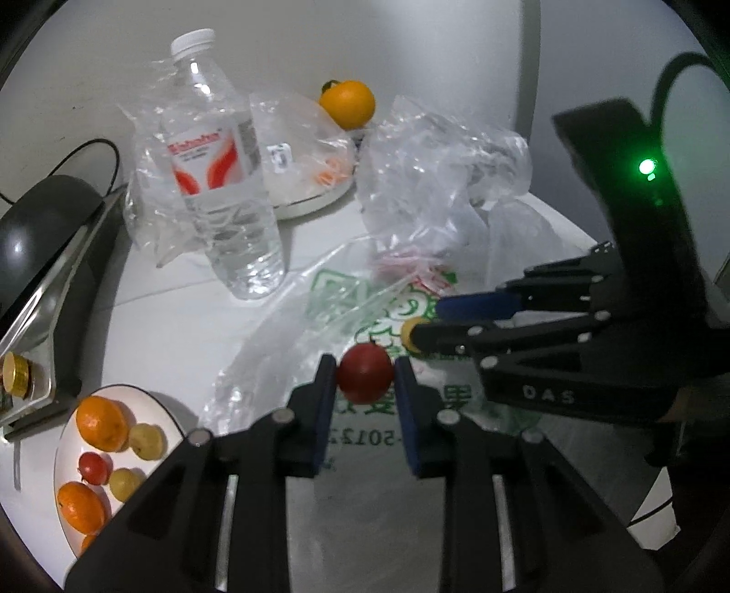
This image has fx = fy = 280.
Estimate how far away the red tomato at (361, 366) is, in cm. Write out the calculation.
Physical size ≈ 2.5 cm
Endpoints: (351, 348), (379, 398)
Size in the image = √((379 − 351)² + (398 − 348)²) = 57 px
Depth = focal length × physical size / size in the image = 280 × 2.5 / 57 = 12.3 cm
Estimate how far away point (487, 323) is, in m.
0.13
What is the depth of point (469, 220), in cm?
20.2
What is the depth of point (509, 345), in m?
0.11
